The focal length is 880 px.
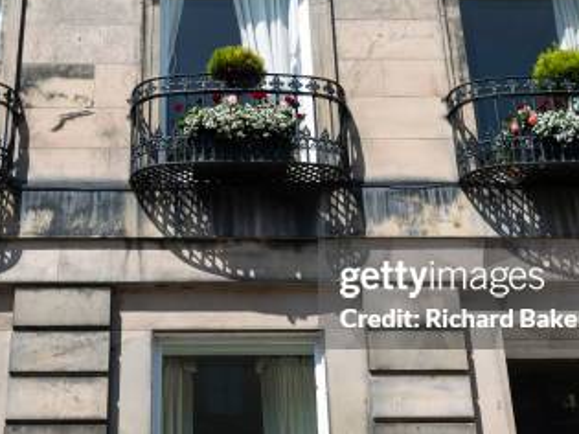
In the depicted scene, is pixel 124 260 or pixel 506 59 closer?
pixel 124 260

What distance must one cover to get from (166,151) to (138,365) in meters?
1.70

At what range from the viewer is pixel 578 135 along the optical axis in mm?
7218

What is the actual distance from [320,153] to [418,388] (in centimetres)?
202

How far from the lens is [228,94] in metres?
7.24

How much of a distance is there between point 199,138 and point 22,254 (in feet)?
5.47

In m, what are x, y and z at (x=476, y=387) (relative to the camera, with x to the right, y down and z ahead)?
(1.41, 1.28, 6.88)

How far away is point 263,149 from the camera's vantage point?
698 cm

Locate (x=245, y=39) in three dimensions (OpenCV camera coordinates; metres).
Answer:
(-0.41, -1.67, 8.16)

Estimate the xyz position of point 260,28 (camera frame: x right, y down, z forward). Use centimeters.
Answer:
(-28, -178, 820)

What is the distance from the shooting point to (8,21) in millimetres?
7582

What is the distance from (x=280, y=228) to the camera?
7.10 metres

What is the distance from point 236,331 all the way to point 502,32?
154 inches

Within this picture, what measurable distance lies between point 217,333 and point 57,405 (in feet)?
4.36

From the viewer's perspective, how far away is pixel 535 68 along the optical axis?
25.2 ft

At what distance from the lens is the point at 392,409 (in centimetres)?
670

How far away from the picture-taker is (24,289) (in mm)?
6718

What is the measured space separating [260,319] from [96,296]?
1.29 metres

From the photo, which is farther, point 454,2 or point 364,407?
point 454,2

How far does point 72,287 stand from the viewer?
22.2 ft

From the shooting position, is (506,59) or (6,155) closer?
(6,155)
